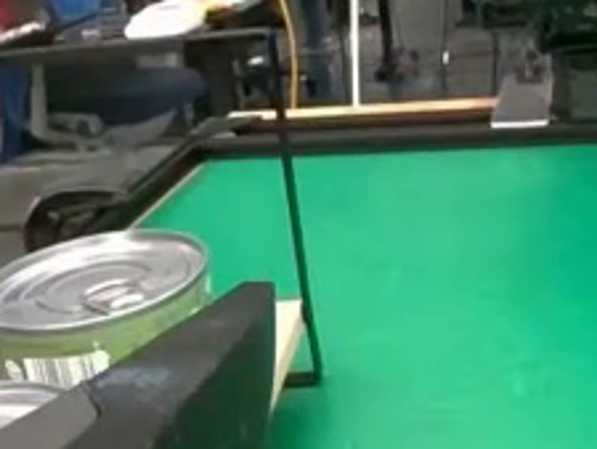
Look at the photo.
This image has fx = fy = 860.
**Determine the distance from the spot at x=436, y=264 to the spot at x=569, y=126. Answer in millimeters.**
249 millimeters

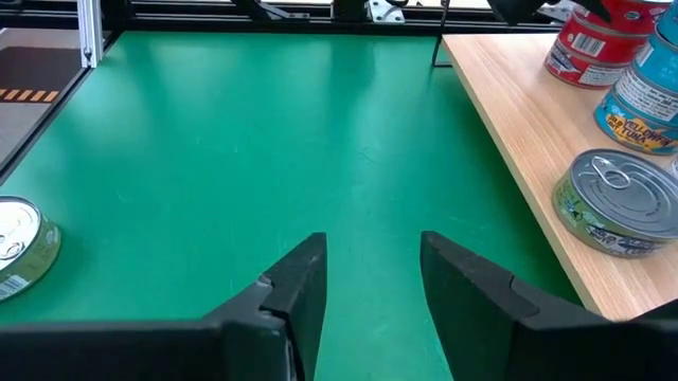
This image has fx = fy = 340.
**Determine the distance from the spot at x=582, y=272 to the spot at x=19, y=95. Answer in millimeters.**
635 millimeters

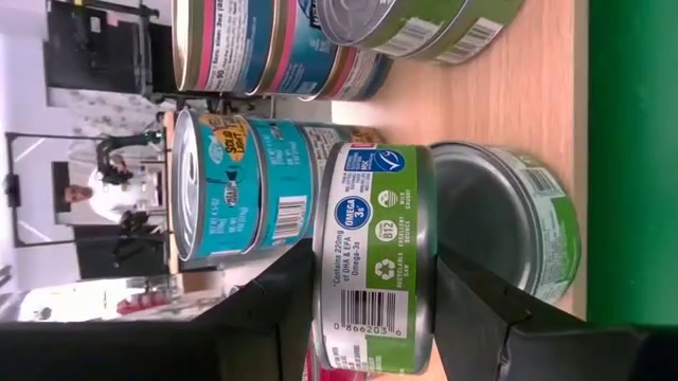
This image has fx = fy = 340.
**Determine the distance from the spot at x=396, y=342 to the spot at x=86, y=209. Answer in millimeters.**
4297 millimeters

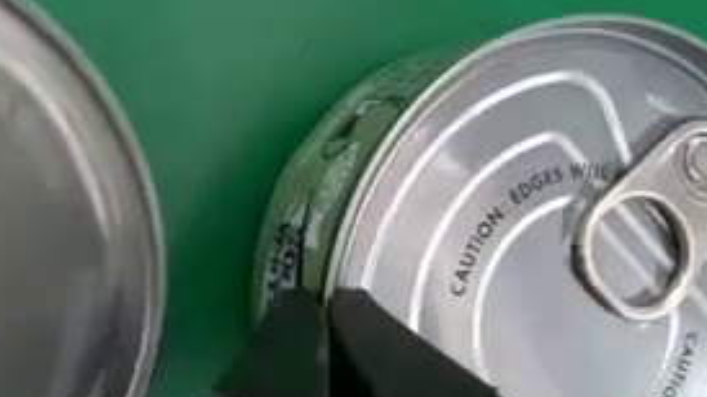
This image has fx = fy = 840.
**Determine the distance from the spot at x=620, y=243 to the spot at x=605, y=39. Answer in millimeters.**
30 millimeters

